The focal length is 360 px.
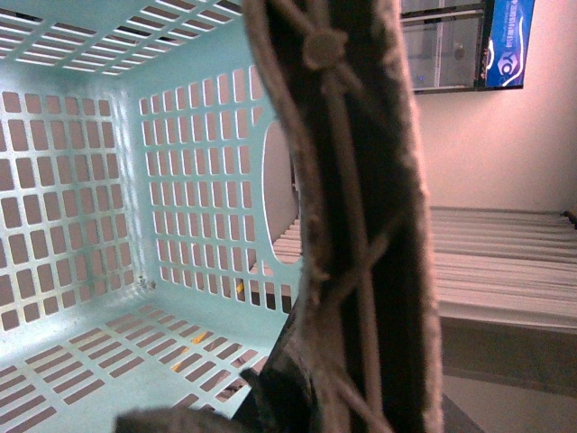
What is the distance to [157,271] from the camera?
33.9 centimetres

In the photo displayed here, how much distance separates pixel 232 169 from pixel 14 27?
17.6 centimetres

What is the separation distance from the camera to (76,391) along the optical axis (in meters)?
0.230

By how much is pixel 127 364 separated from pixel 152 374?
23mm

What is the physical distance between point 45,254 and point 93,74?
14.4 cm

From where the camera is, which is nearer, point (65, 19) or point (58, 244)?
point (65, 19)

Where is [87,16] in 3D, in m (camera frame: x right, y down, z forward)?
(-0.113, -0.115, 0.201)

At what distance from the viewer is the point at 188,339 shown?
28.0 cm

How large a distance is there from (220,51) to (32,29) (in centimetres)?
10.7

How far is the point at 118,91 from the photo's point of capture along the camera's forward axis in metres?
0.298

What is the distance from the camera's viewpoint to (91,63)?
0.860 ft

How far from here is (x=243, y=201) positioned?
0.305 meters

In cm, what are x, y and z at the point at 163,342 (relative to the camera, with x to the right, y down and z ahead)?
(-9.6, 9.4, 27.7)

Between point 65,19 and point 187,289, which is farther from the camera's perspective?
point 187,289

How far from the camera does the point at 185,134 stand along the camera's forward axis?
347 mm

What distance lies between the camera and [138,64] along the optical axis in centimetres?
27.5

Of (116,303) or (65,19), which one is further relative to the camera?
(116,303)
